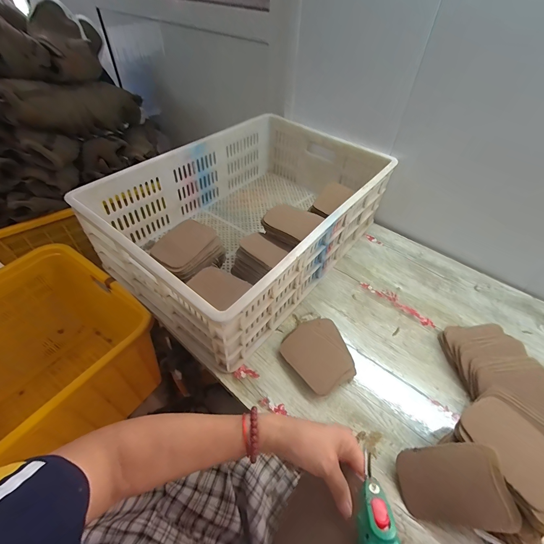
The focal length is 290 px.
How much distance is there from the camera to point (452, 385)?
20.50 inches

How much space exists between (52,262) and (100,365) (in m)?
0.54

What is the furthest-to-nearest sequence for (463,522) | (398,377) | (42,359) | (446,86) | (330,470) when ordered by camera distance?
1. (42,359)
2. (446,86)
3. (398,377)
4. (463,522)
5. (330,470)

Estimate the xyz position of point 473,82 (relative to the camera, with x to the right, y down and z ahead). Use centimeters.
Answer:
(44.3, -41.7, 63.9)

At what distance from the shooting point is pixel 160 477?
32.0 cm

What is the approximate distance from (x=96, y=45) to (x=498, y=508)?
1725 millimetres

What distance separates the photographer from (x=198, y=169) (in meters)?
0.75

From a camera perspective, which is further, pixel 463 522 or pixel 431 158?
pixel 431 158

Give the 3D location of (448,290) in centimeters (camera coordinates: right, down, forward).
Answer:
(41.0, 4.3, 67.4)

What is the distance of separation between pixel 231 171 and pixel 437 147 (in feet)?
1.78

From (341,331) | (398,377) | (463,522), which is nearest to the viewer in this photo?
(463,522)

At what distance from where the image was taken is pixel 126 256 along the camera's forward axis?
51.7 cm

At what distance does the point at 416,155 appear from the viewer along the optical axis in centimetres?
71.1

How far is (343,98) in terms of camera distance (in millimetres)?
754

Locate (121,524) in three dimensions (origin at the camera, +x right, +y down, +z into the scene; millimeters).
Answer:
(-189, 315, 362)

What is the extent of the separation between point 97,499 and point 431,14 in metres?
0.90

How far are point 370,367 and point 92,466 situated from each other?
438 millimetres

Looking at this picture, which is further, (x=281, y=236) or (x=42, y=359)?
(x=42, y=359)

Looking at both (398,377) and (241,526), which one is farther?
(398,377)

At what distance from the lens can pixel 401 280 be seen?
68.7cm

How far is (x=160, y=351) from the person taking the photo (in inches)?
37.00

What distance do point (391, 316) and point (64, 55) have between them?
137.4 cm

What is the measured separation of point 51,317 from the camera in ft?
3.59
